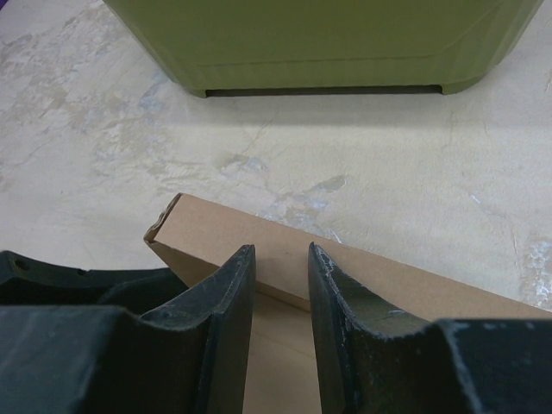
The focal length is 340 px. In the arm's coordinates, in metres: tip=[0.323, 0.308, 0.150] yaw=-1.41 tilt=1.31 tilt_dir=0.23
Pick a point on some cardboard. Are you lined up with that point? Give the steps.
Cardboard: at (196, 233)
Spot straight below the gripper: (283, 257)
Offset right in the image ≈ -0.042 m
Offset up in the image ≈ 0.013 m
Image right, in the arm's axes = (cos(yaw), sin(yaw)) = (cos(-1.41), sin(-1.41)) = (0.160, -0.987)
Image up, in the arm's axes = (-sin(yaw), cos(yaw)) = (0.987, 0.160)
Move = offset right × image right + offset up × image up = -0.042 × (0.160, -0.987) + 0.013 × (0.987, 0.160) = (0.006, 0.044) m
Goal = tip + move = (0.323, 0.308) + (0.006, 0.044) = (0.329, 0.352) m
Length of the move = √(0.006² + 0.044²) = 0.044 m
Lined up (within 0.02 m)? 0.044 ≥ 0.02, so no
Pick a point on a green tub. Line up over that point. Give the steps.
Green tub: at (211, 45)
Spot straight below the gripper: (283, 257)
Offset right in the image ≈ -0.067 m
Offset up in the image ≈ 0.192 m
Image right, in the arm's axes = (cos(yaw), sin(yaw)) = (cos(-1.41), sin(-1.41)) = (0.160, -0.987)
Image up, in the arm's axes = (-sin(yaw), cos(yaw)) = (0.987, 0.160)
Move = offset right × image right + offset up × image up = -0.067 × (0.160, -0.987) + 0.192 × (0.987, 0.160) = (0.179, 0.097) m
Goal = tip + move = (0.323, 0.308) + (0.179, 0.097) = (0.502, 0.405) m
Length of the move = √(0.179² + 0.097²) = 0.204 m
Already lined up (within 0.02 m)? 0.204 ≥ 0.02, so no
